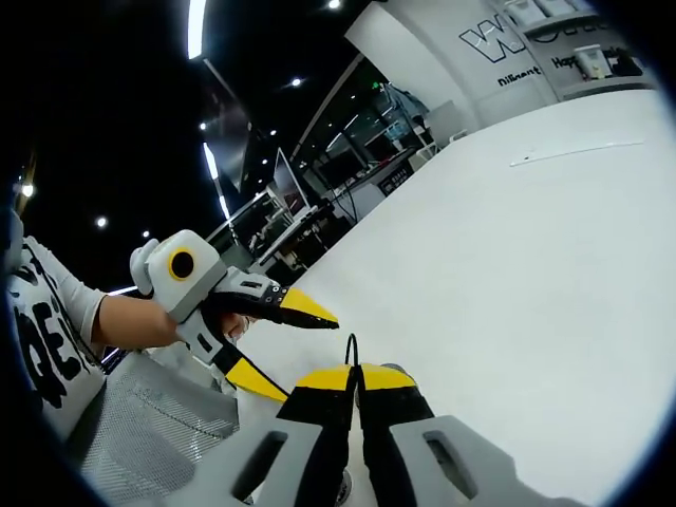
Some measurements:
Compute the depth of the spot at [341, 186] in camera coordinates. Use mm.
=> It's about 2586 mm away.
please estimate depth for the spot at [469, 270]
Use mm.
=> I'd say 192 mm.
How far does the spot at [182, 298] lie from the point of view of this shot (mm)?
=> Its depth is about 154 mm.
